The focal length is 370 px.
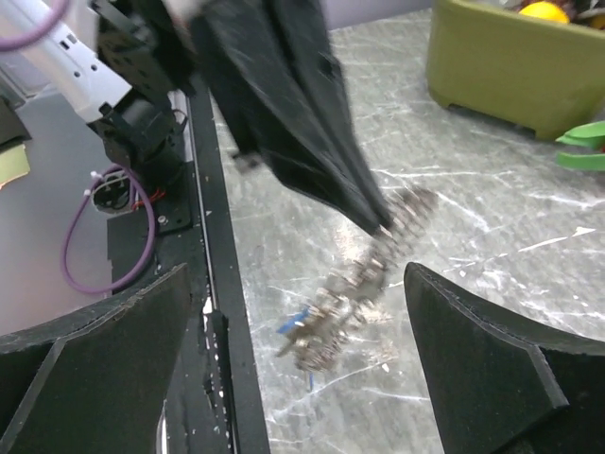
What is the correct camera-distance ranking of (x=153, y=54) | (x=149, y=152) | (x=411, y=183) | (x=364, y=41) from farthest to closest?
1. (x=364, y=41)
2. (x=411, y=183)
3. (x=149, y=152)
4. (x=153, y=54)

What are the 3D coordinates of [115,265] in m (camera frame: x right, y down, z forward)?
(-0.246, 0.051, 0.469)

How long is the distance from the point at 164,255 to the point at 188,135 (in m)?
0.209

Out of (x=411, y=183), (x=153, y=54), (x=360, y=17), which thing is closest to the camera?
(x=153, y=54)

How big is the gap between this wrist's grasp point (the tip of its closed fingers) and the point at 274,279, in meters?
0.305

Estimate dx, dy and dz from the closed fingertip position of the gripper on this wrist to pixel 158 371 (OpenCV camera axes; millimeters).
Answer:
(-43, 28, -32)

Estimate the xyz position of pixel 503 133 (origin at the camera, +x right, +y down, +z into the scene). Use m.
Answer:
(0.280, -0.132, 0.533)

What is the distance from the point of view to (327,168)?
0.177 meters

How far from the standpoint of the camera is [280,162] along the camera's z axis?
0.698ft

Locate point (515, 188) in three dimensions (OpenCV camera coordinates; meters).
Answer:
(0.270, -0.048, 0.484)

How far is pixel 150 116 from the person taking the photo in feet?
1.396

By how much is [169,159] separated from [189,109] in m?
0.156

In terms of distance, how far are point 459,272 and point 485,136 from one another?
0.222 meters

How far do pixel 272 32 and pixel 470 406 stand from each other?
0.522 ft

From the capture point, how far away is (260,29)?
0.524 ft

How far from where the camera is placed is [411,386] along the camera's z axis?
1.234ft

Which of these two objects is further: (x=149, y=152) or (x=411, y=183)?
(x=411, y=183)

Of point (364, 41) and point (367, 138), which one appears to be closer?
point (367, 138)

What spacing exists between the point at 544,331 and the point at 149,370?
106 millimetres

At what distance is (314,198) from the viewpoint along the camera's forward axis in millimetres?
215

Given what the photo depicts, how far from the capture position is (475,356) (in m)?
0.086

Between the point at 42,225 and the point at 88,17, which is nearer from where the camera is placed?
the point at 88,17

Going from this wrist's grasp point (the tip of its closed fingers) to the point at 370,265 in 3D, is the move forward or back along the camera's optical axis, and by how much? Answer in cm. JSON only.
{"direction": "forward", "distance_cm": 4.3}

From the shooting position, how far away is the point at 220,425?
14.62 inches

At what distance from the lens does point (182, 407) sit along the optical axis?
381 millimetres

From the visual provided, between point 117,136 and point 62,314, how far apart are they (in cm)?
22.4

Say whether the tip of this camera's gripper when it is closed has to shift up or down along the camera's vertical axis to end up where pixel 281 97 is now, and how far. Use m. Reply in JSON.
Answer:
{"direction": "up", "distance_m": 0.076}
